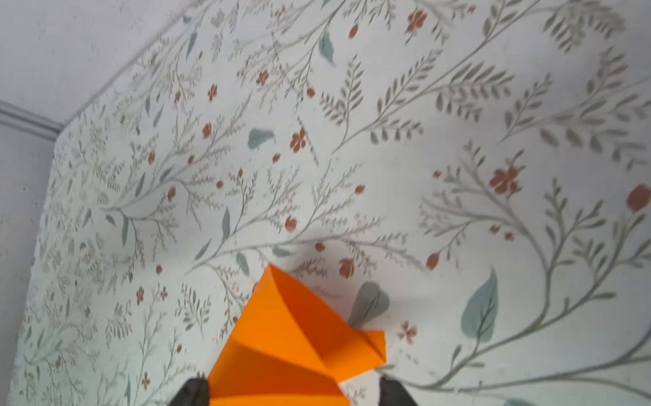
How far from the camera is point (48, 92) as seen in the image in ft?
1.986

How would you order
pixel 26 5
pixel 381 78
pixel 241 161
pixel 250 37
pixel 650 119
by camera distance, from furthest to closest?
pixel 26 5, pixel 250 37, pixel 241 161, pixel 381 78, pixel 650 119

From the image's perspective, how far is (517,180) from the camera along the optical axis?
17.7 centimetres

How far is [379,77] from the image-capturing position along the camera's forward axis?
0.235 meters

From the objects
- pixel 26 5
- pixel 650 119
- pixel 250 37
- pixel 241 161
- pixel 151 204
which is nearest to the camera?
pixel 650 119

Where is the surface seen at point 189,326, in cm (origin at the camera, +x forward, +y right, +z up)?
(29.4, -12.0, -10.1)

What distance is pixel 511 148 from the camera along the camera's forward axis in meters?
0.182

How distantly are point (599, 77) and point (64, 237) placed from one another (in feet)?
2.117

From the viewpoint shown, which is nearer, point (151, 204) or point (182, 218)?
point (182, 218)

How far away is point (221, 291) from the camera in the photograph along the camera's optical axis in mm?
279

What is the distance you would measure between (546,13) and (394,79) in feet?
0.264

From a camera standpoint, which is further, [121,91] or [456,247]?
[121,91]

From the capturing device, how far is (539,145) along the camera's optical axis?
17.5 centimetres

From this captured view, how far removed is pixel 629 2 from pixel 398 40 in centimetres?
11.0

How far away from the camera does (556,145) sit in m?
0.171

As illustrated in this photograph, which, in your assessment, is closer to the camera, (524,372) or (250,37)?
(524,372)

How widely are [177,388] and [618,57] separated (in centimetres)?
35.0

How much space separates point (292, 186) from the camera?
0.259m

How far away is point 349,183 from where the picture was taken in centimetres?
23.1

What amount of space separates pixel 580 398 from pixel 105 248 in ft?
1.542

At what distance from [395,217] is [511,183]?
0.197ft

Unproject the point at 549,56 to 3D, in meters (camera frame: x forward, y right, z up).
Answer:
(0.180, 0.108, 0.067)

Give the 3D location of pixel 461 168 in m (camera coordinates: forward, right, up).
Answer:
(0.193, 0.071, 0.017)
